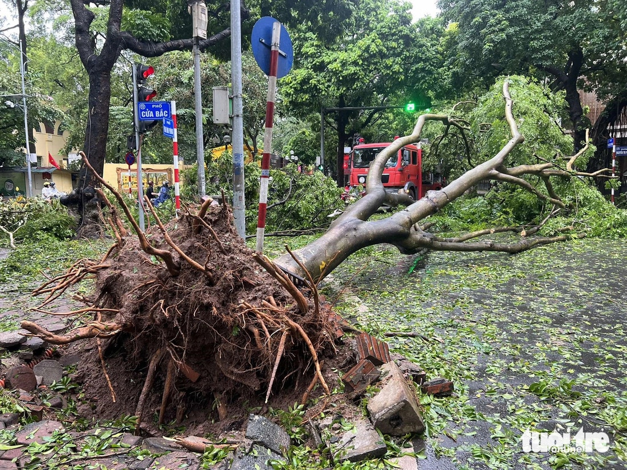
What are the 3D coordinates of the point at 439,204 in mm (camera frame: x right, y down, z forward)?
(1889, -461, 6562)

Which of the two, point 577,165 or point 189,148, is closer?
point 577,165

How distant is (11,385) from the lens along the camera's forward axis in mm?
2916

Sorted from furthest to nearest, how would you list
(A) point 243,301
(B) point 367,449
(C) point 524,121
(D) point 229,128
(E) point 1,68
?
(E) point 1,68 → (C) point 524,121 → (D) point 229,128 → (A) point 243,301 → (B) point 367,449

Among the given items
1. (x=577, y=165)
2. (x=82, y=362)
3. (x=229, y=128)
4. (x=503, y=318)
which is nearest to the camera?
(x=82, y=362)

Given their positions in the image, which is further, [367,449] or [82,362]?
[82,362]

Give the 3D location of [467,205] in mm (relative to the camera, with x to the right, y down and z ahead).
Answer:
(3746, -720, 10656)

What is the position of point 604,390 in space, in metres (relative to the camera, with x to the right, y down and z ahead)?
(1.85, 0.99, 2.79)

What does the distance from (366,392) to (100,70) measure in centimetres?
1034

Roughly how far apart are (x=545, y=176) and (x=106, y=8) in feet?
65.8

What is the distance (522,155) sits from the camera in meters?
8.89

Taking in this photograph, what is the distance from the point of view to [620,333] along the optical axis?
378 cm

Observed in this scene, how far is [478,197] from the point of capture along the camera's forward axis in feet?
36.5

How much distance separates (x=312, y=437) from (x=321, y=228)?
279 inches

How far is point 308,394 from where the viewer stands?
8.66 ft

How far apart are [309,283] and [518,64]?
57.1 ft

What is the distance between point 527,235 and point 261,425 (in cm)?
762

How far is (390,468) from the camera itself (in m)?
2.13

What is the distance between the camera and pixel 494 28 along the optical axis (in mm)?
16469

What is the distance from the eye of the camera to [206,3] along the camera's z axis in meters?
11.2

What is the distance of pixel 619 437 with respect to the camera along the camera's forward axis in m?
2.29

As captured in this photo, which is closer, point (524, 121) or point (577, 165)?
point (524, 121)

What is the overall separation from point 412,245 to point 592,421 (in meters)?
3.75
